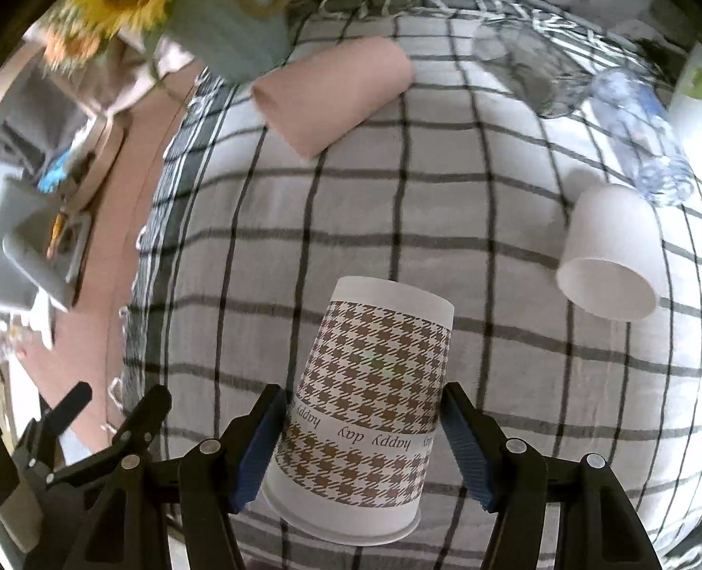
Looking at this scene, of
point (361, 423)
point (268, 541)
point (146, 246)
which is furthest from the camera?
point (146, 246)

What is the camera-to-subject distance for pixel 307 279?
191mm

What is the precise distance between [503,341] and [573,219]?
8.9 cm

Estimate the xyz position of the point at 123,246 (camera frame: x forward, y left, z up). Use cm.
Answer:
(25.7, 25.8, 5.1)

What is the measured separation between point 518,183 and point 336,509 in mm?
216

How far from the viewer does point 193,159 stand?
246 mm

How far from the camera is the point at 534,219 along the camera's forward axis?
167mm

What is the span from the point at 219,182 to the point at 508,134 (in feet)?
0.793

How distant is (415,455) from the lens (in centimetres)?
8.5

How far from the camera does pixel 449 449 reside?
150mm

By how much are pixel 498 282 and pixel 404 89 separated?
0.166m

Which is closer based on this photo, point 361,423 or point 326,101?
point 361,423

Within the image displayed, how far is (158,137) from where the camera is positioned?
11.42 inches

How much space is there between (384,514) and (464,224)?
0.167m

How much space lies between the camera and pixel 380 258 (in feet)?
0.602

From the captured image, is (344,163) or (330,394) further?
(344,163)

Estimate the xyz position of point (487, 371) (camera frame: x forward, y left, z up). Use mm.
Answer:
(156, -81, -50)

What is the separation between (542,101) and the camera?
0.543 ft

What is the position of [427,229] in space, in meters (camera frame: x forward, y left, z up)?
(0.181, -0.048, 0.036)

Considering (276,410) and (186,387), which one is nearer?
(276,410)

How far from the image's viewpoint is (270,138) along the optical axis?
228mm

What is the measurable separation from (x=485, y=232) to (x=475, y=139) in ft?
0.263

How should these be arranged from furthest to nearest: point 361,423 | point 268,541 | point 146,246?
point 146,246, point 268,541, point 361,423
